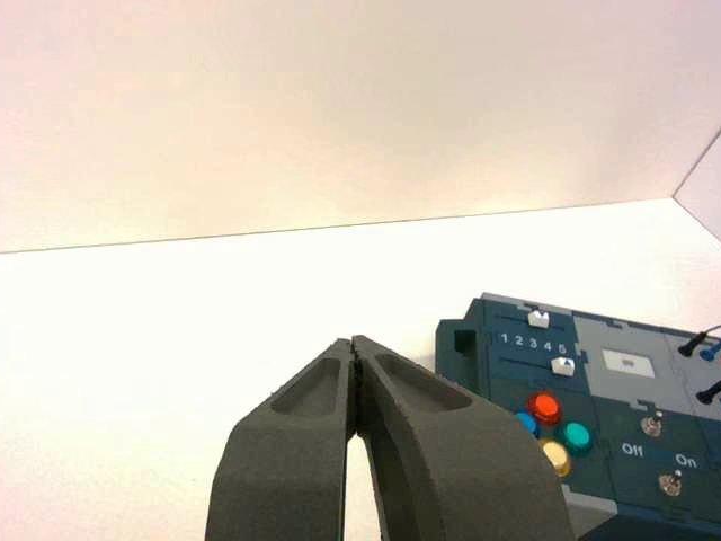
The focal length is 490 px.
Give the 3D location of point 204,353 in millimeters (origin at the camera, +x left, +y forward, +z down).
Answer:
(174, 531, 92)

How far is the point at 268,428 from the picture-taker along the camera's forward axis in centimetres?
8.2

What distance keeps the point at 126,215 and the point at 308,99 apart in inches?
10.67

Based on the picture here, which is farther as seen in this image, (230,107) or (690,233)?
(690,233)

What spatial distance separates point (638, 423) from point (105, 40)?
2.055 feet

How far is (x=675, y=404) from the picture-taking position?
1.624ft

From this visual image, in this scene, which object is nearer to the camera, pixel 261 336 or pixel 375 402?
pixel 375 402

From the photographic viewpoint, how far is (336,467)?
0.236 ft

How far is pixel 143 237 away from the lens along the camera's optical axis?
0.630 metres

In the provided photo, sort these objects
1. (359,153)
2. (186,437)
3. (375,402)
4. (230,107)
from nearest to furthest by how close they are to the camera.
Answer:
(375,402) < (186,437) < (230,107) < (359,153)

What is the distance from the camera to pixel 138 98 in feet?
1.658

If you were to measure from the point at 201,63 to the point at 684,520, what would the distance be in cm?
60.7

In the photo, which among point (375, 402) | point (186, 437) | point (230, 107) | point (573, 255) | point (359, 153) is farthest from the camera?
point (573, 255)

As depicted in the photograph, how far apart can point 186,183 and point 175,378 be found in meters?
0.242

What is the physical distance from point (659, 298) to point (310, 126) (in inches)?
21.51

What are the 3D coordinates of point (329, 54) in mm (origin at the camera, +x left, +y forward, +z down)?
(35, 538, -238)

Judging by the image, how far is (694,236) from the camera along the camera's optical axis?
846mm

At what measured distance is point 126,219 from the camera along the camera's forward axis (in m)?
0.602

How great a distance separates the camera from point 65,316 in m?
0.529

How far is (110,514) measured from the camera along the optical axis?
0.404 m

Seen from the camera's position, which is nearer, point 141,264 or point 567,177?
point 141,264

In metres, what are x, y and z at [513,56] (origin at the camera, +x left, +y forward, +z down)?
(-0.184, 0.611, -0.260)

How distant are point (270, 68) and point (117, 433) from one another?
1.347 ft
